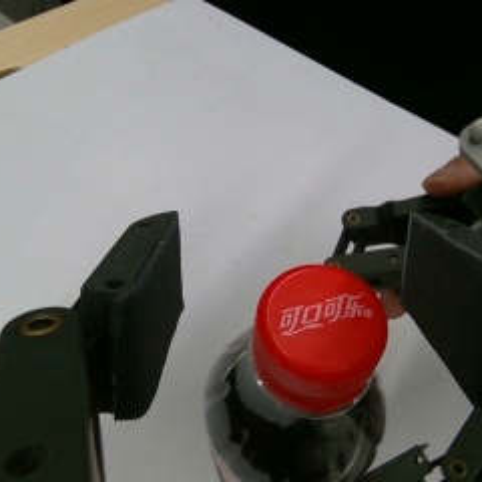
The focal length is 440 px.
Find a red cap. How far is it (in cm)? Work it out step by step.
Location: (320, 334)
Edge pixels: (307, 411), (331, 268)
Span in the image = √((331 − 307)² + (411 − 268)²) = 145 px
Physical span ≈ 3.9 cm
Depth = focal length × physical span ÷ span in the image = 440 × 3.9 ÷ 145 = 11.8 cm
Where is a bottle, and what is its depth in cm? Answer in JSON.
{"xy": [296, 416], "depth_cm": 12.8}
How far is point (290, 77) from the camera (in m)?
0.482
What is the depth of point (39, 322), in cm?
7.3
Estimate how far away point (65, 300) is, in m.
0.292
